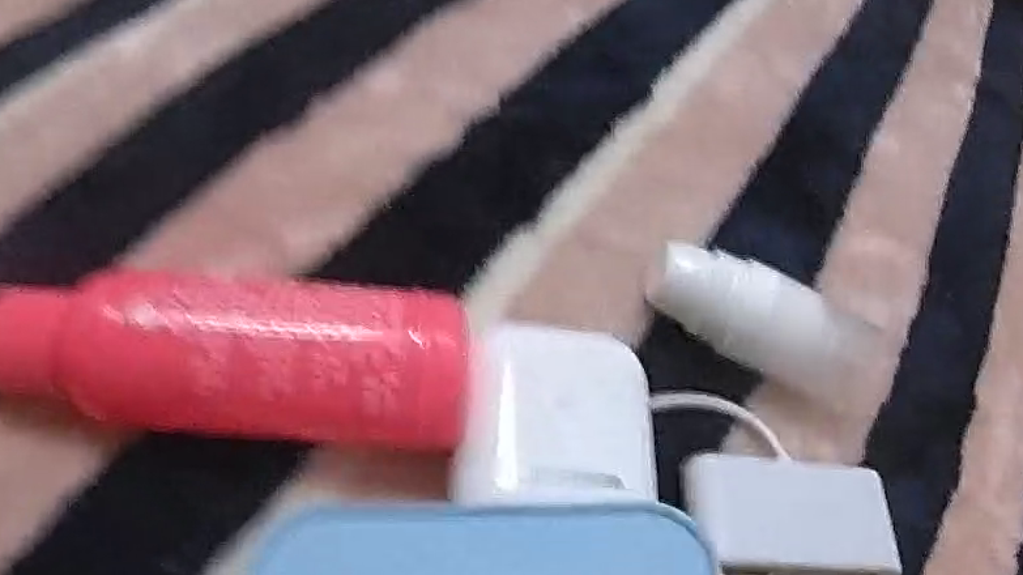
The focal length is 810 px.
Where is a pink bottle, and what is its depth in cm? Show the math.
Pixel: (220, 350)
Edges: (184, 434), (198, 276)
Span in the image = sqrt((198 - 184)**2 + (434 - 276)**2) = 159 px
Physical span ~ 3.1 cm
Depth = focal length * physical span / span in the image = 810 * 3.1 / 159 = 15.8 cm
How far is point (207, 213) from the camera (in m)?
0.191
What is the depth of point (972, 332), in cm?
20.9
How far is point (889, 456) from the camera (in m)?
0.184
